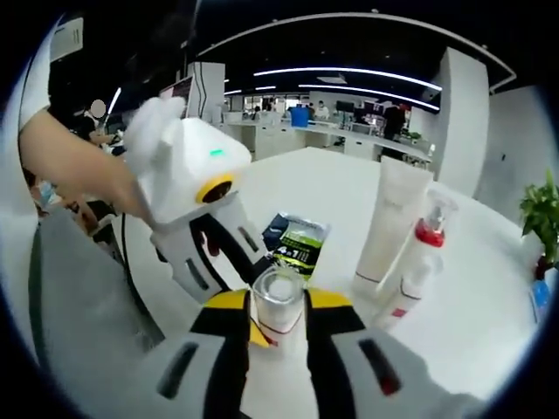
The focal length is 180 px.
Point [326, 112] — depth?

about 4373 millimeters

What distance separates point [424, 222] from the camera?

about 149 millimeters

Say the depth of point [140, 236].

about 313 millimeters

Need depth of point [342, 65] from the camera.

about 3151 millimeters

